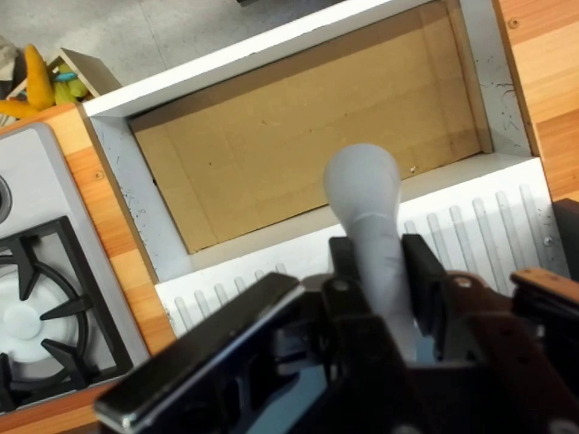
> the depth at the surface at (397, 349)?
9.2 centimetres
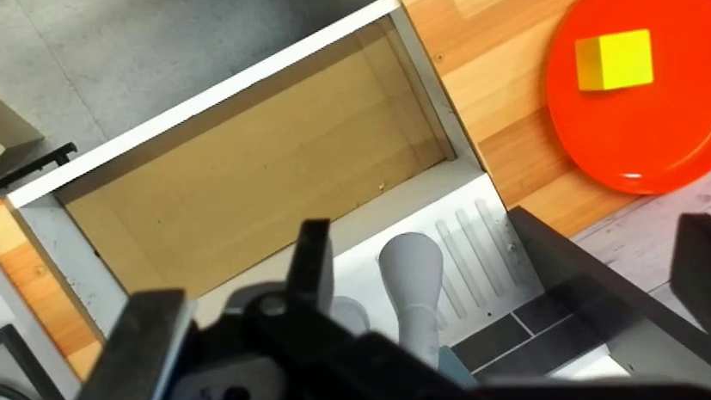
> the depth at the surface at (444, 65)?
47.6 centimetres
